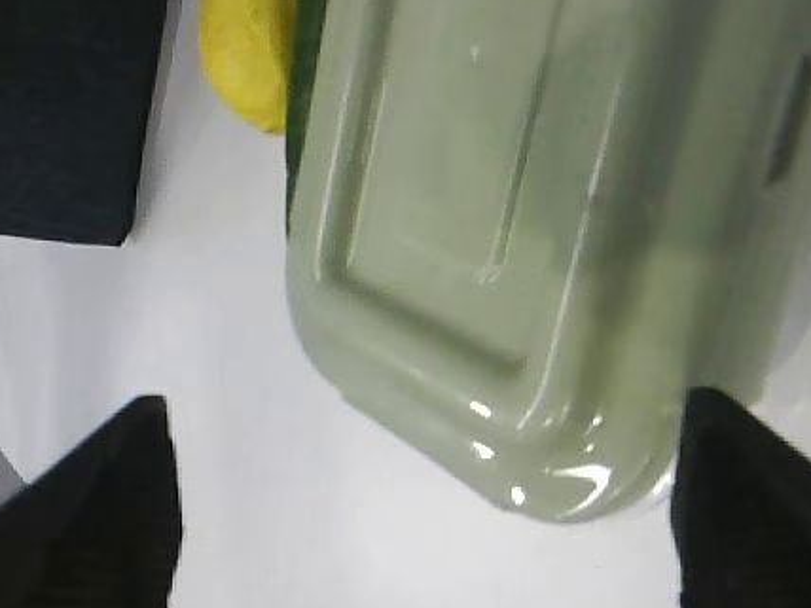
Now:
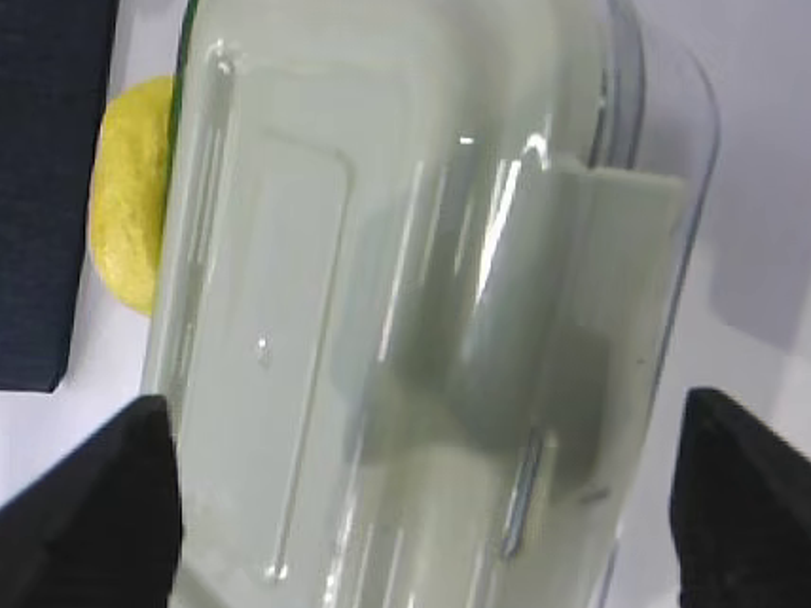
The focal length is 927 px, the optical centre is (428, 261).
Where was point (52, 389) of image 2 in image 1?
[119, 242]
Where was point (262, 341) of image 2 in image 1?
[475, 49]
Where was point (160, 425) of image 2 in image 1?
on the gripper
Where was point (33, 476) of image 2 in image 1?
[96, 332]
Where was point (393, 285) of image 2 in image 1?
out of view
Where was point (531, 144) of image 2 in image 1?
out of view
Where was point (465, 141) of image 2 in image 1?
out of view
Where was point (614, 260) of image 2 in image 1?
out of view
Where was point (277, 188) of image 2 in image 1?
out of view
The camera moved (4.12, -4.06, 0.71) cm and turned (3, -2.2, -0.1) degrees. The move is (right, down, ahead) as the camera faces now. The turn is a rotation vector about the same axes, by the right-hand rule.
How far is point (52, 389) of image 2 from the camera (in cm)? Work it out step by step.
In image 1: (119, 242)
Lens distortion: small
Corrected for the turn = (119, 242) rotated by (-3, 2.2, 0.1) degrees = (158, 290)
Shift in x = 158 - 52 = 106 px
Pixels from centre = 158 - 428 = -270 px
Depth = (focal length × move right - pixels from centre × move ahead) / shift = (927 × 4.12 - (-270) × 0.71) / 106 = (3819.24 - (-191.7)) / 106 = 4010.94 / 106 = 37.8 cm
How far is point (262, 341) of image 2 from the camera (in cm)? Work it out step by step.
In image 1: (475, 49)
Lens distortion: small
Corrected for the turn = (475, 49) rotated by (-3, 2.2, 0.1) degrees = (510, 99)
Shift in x = 510 - 262 = 248 px
Pixels from centre = 510 - 428 = 82 px
Depth = (focal length × move right - pixels from centre × move ahead) / shift = (927 × 4.12 - 82 × 0.71) / 248 = (3819.24 - 58.22) / 248 = 3761.02 / 248 = 15.2 cm
